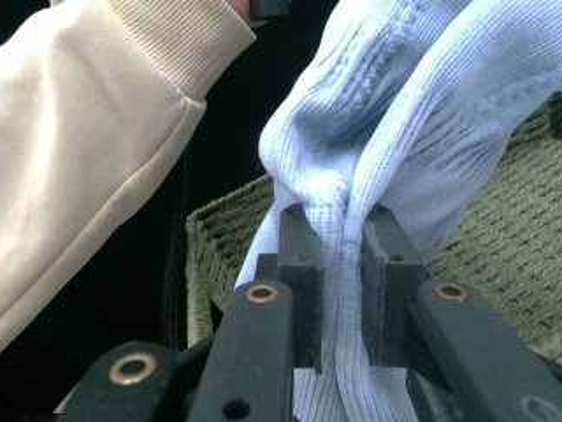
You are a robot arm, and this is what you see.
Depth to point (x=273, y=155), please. about 9.8 centimeters
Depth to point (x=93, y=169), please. about 24.5 centimeters
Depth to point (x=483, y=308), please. about 6.5 centimeters
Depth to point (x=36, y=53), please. about 23.4 centimeters
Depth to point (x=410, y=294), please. about 7.6 centimeters
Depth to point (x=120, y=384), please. about 5.3 centimeters
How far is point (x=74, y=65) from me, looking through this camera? about 23.3 centimeters
